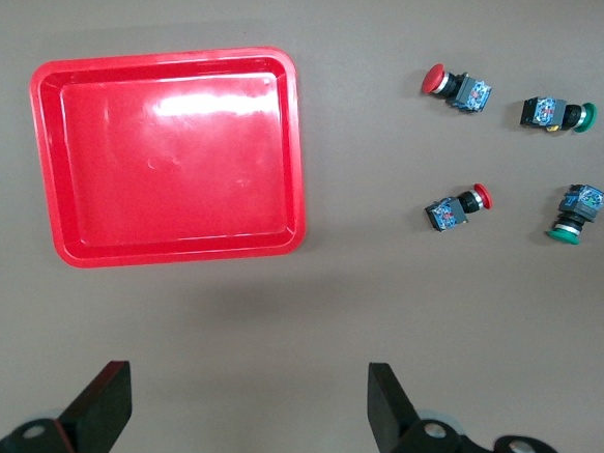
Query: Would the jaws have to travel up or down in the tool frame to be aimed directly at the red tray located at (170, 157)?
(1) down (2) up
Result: (2)
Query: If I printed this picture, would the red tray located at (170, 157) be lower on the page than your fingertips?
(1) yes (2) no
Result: (2)
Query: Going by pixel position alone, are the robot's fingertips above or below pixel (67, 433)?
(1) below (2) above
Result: (2)
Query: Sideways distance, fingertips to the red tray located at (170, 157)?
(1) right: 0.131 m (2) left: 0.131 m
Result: (2)
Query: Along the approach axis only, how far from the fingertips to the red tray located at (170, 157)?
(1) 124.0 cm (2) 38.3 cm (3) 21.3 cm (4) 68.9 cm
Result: (2)
